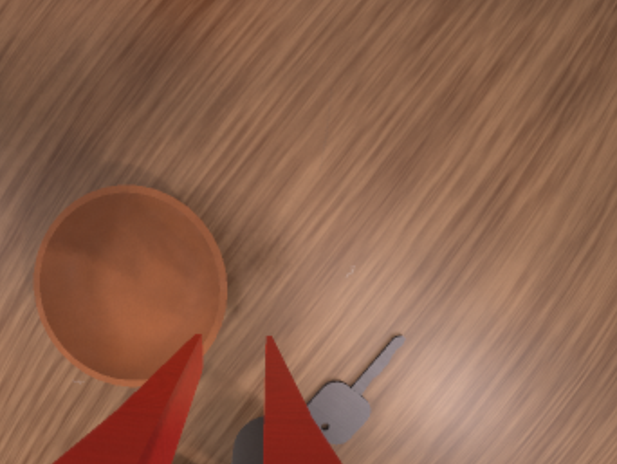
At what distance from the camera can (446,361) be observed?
0.21 meters

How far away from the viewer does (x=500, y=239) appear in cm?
21.2

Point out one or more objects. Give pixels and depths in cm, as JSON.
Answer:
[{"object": "bowl", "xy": [128, 282], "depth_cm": 19.3}, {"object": "key", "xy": [349, 399], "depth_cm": 20.5}]

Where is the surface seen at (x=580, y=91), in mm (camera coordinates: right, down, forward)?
(142, -77, 214)

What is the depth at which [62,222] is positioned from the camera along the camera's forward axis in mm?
174

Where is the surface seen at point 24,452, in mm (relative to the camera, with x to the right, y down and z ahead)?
(-146, 111, 194)

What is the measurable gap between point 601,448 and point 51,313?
305mm

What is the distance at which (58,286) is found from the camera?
0.18 m

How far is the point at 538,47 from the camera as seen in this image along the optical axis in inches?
8.32

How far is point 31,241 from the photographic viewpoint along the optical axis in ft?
0.63

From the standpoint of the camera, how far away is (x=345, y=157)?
20.4 centimetres

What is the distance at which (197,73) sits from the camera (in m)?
0.20

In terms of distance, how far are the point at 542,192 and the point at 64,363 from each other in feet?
0.80

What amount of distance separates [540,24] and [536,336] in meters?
0.16
